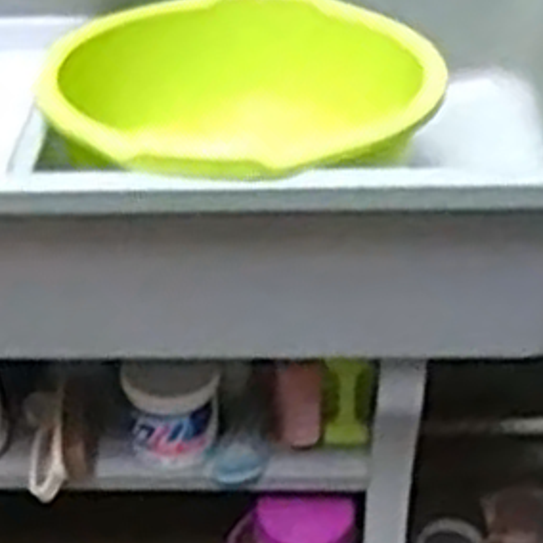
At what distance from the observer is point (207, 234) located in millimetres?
1215

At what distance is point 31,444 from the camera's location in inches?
60.38

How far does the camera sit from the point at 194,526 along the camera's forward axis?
6.090ft

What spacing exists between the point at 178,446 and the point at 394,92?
46.2 cm

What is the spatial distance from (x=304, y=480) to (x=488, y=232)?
17.15 inches

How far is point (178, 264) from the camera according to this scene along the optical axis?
4.117 feet

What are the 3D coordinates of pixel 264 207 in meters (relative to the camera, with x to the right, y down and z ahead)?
(-0.007, -0.056, 1.175)

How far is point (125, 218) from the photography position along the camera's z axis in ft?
3.926

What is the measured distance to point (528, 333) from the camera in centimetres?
128.1

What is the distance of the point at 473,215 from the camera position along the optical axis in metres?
1.196

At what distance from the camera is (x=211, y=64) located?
141.4 cm

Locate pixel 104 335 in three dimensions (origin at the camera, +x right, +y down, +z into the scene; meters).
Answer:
(-0.171, 0.065, 1.340)

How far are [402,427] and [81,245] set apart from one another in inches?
16.06

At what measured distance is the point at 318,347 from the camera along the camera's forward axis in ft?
4.342

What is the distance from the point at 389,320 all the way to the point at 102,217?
30.2cm

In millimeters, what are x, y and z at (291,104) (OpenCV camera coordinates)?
(20, -174, 1405)

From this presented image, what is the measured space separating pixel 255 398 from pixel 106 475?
0.203 metres
